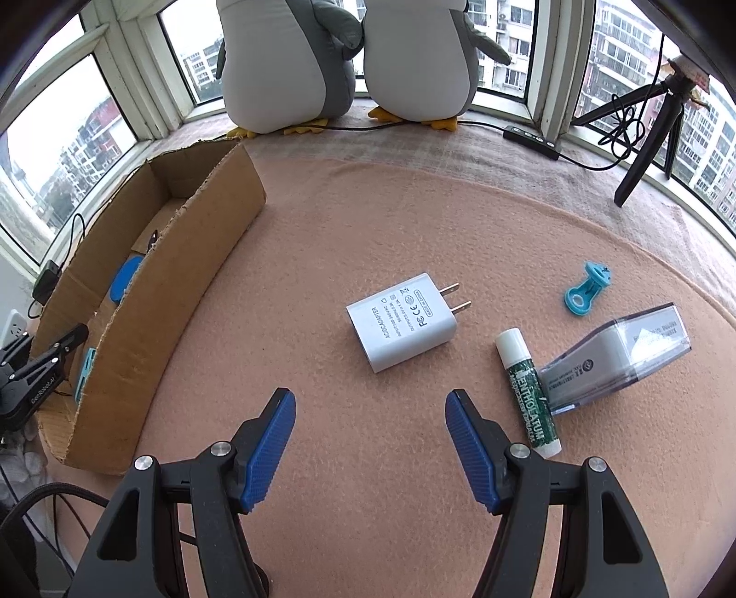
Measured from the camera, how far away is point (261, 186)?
0.667ft

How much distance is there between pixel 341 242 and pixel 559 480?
0.184 meters

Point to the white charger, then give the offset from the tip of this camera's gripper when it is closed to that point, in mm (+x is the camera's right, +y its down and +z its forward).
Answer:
[401, 322], offset (14, -35, 8)

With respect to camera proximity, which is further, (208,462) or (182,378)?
(182,378)

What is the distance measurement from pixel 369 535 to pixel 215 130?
56.0 centimetres

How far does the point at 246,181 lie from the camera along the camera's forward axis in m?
0.182

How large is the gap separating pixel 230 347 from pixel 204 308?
0.042 metres

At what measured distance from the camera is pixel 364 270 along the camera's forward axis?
0.590ft

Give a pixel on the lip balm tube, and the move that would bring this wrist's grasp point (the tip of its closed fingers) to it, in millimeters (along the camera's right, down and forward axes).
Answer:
(529,395), offset (78, 1, -8)

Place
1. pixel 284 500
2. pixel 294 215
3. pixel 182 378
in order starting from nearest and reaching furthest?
pixel 284 500 < pixel 182 378 < pixel 294 215

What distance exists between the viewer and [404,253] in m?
0.183

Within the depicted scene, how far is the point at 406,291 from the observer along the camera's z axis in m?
0.144

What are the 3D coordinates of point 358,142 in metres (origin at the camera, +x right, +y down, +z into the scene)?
(-0.012, -0.186, 0.258)

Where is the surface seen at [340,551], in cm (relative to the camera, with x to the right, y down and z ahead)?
(-1.5, 11.8, 10.9)

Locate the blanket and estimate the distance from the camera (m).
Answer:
[368, 221], 0.199 m

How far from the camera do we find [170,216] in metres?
0.234

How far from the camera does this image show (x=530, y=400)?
0.120 meters

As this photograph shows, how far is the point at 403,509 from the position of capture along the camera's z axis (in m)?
0.117

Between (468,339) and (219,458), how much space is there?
0.135 meters
